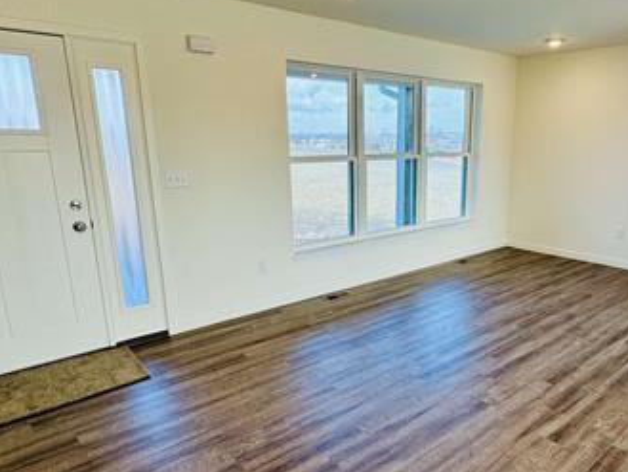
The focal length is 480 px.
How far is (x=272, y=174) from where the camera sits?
4.21 meters

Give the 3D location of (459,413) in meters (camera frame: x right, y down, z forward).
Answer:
(0.82, 0.99, 2.54)

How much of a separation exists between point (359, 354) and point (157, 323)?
1560 millimetres

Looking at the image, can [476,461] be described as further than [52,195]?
No

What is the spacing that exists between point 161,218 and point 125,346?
3.11 feet

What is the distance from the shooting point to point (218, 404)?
2.87 m

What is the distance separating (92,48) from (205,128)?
0.82 metres

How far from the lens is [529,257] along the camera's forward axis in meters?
5.80

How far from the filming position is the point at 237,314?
4207mm

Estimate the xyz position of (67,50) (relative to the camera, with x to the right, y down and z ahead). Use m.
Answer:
(-1.45, -1.11, 3.32)

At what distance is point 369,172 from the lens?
4945mm

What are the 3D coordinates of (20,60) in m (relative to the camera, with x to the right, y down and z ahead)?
(-1.65, -1.00, 3.21)

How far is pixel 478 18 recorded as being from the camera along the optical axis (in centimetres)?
399

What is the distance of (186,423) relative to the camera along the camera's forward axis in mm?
2703

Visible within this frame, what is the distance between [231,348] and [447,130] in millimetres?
3622

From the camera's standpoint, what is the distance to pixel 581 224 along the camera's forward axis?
547 centimetres

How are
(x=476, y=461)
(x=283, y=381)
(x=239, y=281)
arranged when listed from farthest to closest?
(x=239, y=281) > (x=283, y=381) > (x=476, y=461)

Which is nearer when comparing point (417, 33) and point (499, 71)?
point (417, 33)

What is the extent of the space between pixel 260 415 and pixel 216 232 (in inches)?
67.3

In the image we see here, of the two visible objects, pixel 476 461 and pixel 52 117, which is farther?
pixel 52 117

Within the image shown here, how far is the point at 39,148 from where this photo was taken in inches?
130

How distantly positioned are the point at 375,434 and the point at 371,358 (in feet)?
2.86

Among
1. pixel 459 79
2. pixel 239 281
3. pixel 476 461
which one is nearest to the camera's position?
pixel 476 461
